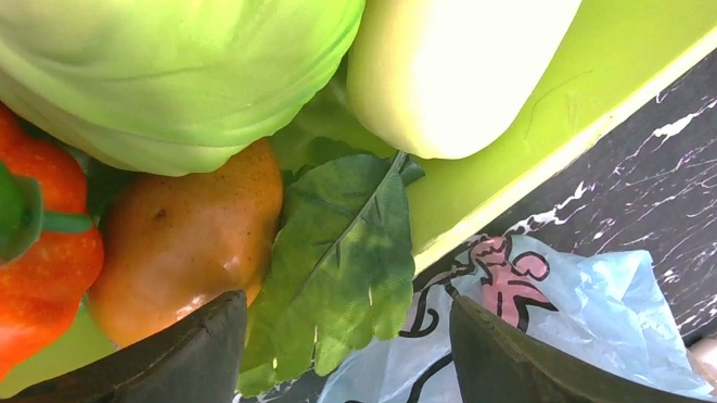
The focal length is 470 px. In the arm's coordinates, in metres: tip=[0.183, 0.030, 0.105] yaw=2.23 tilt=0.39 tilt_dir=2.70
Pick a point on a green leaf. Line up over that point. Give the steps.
Green leaf: pixel (346, 264)
Going straight down, the gripper lands at: (336, 285)
Gap right in the picture ≈ 0.006 m
Gap up in the picture ≈ 0.003 m
Picture right, in the arm's axes = (cos(yaw), sin(yaw)) = (cos(2.23), sin(2.23)) = (-0.612, 0.790)
Picture up, in the arm's axes = (-sin(yaw), cos(yaw)) = (-0.790, -0.612)
Move = gap right · picture right + gap up · picture up = 0.006 · (-0.612, 0.790) + 0.003 · (-0.790, -0.612) = (-0.006, 0.003) m
New position = tip + move = (0.183, 0.030) + (-0.006, 0.003) = (0.177, 0.033) m
Length of the move = √((-0.006)² + 0.003²) = 0.007 m
Lined up to begin with (within 0.02 m)? 0.007 < 0.02, so yes
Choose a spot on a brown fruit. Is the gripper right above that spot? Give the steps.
Brown fruit: pixel (183, 254)
Going straight down, the gripper lands at: (336, 285)
Gap right in the picture ≈ -0.045 m
Gap up in the picture ≈ 0.014 m
Picture right, in the arm's axes = (cos(yaw), sin(yaw)) = (cos(2.23), sin(2.23)) = (-0.612, 0.790)
Picture up, in the arm's axes = (-sin(yaw), cos(yaw)) = (-0.790, -0.612)
Move = gap right · picture right + gap up · picture up = -0.045 · (-0.612, 0.790) + 0.014 · (-0.790, -0.612) = (0.016, -0.044) m
New position = tip + move = (0.183, 0.030) + (0.016, -0.044) = (0.199, -0.014) m
Length of the move = √(0.016² + (-0.044)²) = 0.047 m
Lined up (within 0.02 m)? 0.047 ≥ 0.02, so no
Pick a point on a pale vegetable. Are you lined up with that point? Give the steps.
Pale vegetable: pixel (455, 58)
Going straight down, the gripper lands at: (336, 285)
Gap right in the picture ≈ 0.041 m
Gap up in the picture ≈ 0.066 m
Picture right, in the arm's axes = (cos(yaw), sin(yaw)) = (cos(2.23), sin(2.23)) = (-0.612, 0.790)
Picture up, in the arm's axes = (-sin(yaw), cos(yaw)) = (-0.790, -0.612)
Move = gap right · picture right + gap up · picture up = 0.041 · (-0.612, 0.790) + 0.066 · (-0.790, -0.612) = (-0.077, -0.008) m
New position = tip + move = (0.183, 0.030) + (-0.077, -0.008) = (0.106, 0.022) m
Length of the move = √((-0.077)² + (-0.008)²) = 0.077 m
Lined up (within 0.02 m)? 0.077 ≥ 0.02, so no
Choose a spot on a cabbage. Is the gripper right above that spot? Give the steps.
Cabbage: pixel (151, 58)
Going straight down, the gripper lands at: (336, 285)
Gap right in the picture ≈ -0.038 m
Gap up in the picture ≈ 0.080 m
Picture right, in the arm's axes = (cos(yaw), sin(yaw)) = (cos(2.23), sin(2.23)) = (-0.612, 0.790)
Picture up, in the arm's axes = (-sin(yaw), cos(yaw)) = (-0.790, -0.612)
Move = gap right · picture right + gap up · picture up = -0.038 · (-0.612, 0.790) + 0.080 · (-0.790, -0.612) = (-0.040, -0.079) m
New position = tip + move = (0.183, 0.030) + (-0.040, -0.079) = (0.143, -0.049) m
Length of the move = √((-0.040)² + (-0.079)²) = 0.089 m
Lined up (within 0.02 m)? 0.089 ≥ 0.02, so no
